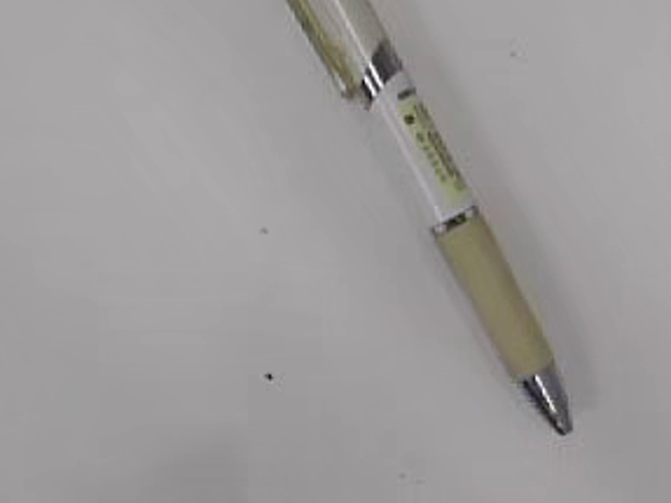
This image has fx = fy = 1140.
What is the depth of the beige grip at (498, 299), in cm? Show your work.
True span ≈ 3.7 cm
Endpoints: (458, 224), (537, 373)
Span in the image = √((537 - 458)² + (373 - 224)²) = 169 px
Depth = focal length · true span / span in the image = 1140 · 3.7 / 169 = 25.0 cm
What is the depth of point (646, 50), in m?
0.258
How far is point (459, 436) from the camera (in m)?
0.266
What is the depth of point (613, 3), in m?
0.257
